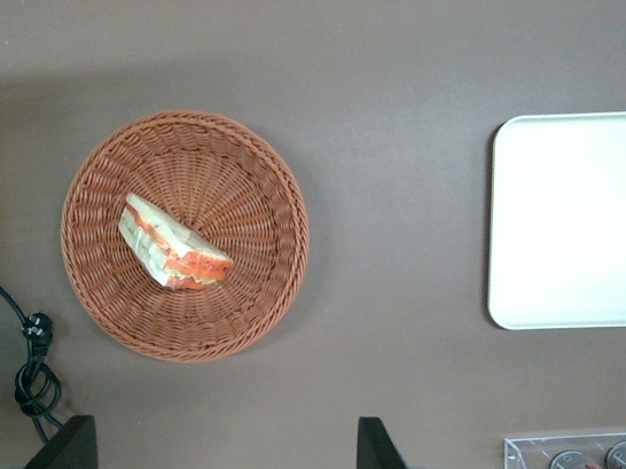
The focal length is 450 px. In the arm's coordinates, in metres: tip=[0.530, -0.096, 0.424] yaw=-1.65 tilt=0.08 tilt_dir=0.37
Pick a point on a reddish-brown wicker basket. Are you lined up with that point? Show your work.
Reddish-brown wicker basket: at (195, 163)
Going straight down, the gripper lands at: (263, 294)
Offset right in the picture ≈ -0.082 m
Offset up in the picture ≈ 0.161 m
Picture right, in the arm's axes = (cos(yaw), sin(yaw)) = (cos(-1.65), sin(-1.65)) = (-0.079, -0.997)
Picture up, in the arm's axes = (-sin(yaw), cos(yaw)) = (0.997, -0.079)
Move = offset right × picture right + offset up × picture up = -0.082 × (-0.079, -0.997) + 0.161 × (0.997, -0.079) = (0.167, 0.069) m
Target = tip + move = (0.530, -0.096) + (0.167, 0.069) = (0.697, -0.027) m
Length of the move = √(0.167² + 0.069²) = 0.181 m
Lined up (within 0.02 m)? 0.181 ≥ 0.02, so no
